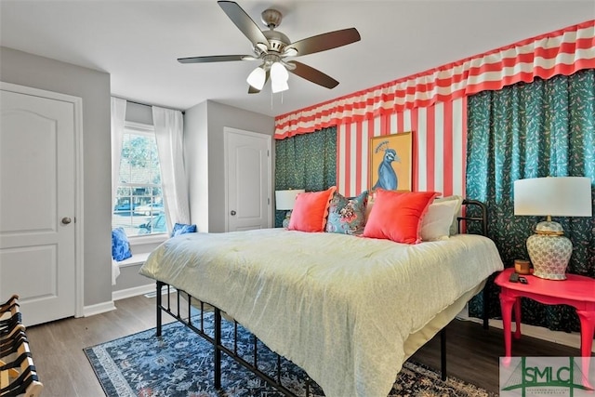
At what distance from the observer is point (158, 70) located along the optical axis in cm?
293

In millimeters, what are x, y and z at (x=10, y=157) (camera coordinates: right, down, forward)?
(-2485, -354, 2514)

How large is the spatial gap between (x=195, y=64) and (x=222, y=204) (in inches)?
71.0

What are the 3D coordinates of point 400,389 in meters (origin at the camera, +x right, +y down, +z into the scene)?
(0.62, 1.16, 1.76)

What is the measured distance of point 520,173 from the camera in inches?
95.7

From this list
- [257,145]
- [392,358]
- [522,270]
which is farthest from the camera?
[257,145]

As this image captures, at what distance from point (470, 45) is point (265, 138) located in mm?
2892

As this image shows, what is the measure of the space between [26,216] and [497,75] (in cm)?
436

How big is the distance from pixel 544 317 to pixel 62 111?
15.1ft

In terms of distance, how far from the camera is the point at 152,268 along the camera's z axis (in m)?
2.28

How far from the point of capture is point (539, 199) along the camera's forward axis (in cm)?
200

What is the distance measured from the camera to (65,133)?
2797 mm

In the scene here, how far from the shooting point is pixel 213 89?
3453mm

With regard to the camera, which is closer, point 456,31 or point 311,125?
point 456,31

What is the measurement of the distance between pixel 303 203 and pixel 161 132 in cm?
238

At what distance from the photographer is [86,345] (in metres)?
2.29

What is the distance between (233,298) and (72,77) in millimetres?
2824

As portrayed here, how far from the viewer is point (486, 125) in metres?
2.62

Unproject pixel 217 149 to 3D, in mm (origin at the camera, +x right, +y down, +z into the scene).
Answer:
(-1088, -667, 3926)

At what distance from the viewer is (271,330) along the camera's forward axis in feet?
4.40

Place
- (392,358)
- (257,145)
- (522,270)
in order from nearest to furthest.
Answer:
(392,358) < (522,270) < (257,145)

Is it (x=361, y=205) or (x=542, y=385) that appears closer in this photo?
(x=542, y=385)

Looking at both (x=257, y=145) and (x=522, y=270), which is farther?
(x=257, y=145)
